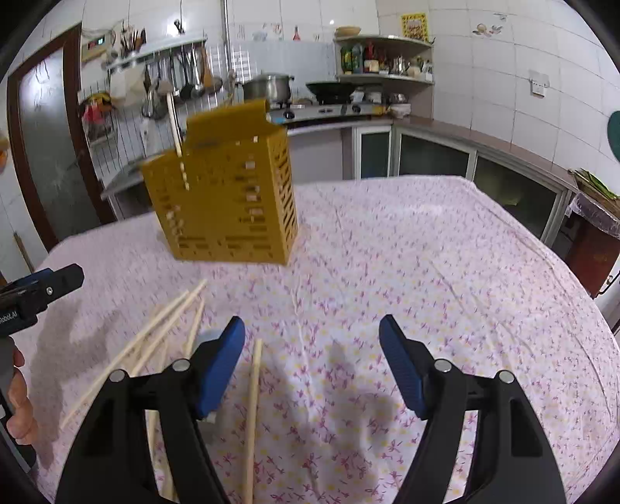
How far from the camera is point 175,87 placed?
0.888 m

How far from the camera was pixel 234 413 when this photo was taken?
0.128m

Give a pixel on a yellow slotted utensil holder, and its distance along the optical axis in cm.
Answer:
(229,198), 21.1 cm

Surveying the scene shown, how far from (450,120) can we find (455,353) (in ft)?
6.039

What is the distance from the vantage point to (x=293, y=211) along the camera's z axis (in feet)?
0.903

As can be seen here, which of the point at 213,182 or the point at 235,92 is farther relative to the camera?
the point at 235,92

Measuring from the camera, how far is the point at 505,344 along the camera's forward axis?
0.138m

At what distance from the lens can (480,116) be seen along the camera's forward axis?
1.116m

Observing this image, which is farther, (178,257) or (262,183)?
(178,257)

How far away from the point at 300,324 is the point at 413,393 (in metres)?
0.126

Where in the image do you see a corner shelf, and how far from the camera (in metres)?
(384, 58), 1.270 metres

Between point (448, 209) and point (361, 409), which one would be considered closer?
point (361, 409)

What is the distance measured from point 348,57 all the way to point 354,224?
1.761 metres

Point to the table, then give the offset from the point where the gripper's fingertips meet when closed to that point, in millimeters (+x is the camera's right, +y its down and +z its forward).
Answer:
[446, 271], offset (135, -19, 83)

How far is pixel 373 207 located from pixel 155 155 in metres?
1.232

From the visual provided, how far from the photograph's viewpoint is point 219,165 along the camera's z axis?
0.191 meters

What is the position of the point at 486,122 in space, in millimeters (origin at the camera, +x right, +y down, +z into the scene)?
(1192, -898, 1105)

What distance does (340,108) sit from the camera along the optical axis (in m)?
1.076

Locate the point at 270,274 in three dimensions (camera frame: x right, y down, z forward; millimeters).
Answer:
(-41, 20, 236)

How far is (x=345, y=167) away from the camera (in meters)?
1.275

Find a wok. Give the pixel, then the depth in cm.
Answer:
[331, 90], 112.3 cm
